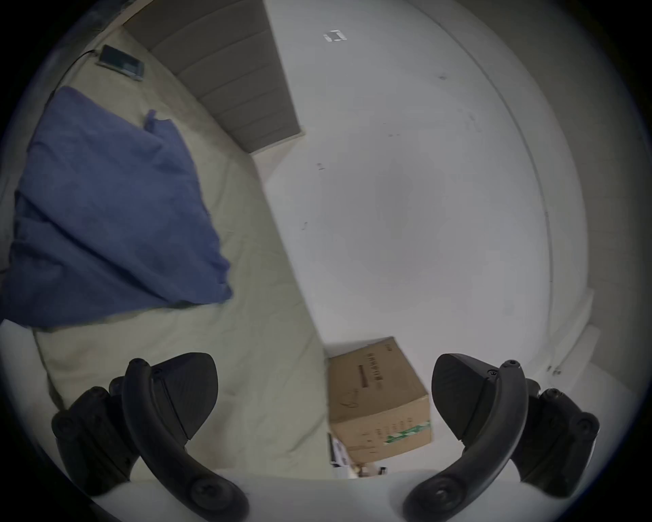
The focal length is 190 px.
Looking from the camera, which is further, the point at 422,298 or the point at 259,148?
the point at 422,298

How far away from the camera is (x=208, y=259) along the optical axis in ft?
1.169

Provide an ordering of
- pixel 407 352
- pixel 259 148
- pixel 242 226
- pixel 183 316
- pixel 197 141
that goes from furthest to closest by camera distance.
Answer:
pixel 407 352
pixel 259 148
pixel 242 226
pixel 197 141
pixel 183 316

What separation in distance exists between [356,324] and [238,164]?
3.838 feet

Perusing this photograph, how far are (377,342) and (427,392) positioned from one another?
23.46 inches

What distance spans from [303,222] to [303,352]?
757 mm

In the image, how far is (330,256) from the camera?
1.206 metres

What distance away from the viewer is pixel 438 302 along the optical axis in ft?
4.078

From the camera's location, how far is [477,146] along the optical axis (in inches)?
43.85

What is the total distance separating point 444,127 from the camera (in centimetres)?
110.2

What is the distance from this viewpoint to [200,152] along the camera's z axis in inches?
16.69

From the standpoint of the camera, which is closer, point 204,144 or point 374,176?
point 204,144

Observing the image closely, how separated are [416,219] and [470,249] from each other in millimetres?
526

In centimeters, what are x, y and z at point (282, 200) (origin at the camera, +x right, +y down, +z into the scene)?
(-28.2, -38.7, 116.4)

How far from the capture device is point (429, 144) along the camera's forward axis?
3.679 feet

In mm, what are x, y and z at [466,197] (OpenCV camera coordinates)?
(1064, -485, 1164)

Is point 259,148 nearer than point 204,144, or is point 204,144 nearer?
point 204,144

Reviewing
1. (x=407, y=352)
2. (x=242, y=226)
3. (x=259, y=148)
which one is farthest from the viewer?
(x=407, y=352)

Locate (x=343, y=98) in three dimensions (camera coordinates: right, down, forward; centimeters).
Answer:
(12.1, -119.7, 107.6)

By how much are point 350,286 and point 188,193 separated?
1.054 metres

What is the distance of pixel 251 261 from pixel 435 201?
4.016ft

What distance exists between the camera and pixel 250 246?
0.657m

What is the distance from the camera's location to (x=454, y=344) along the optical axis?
1.279m
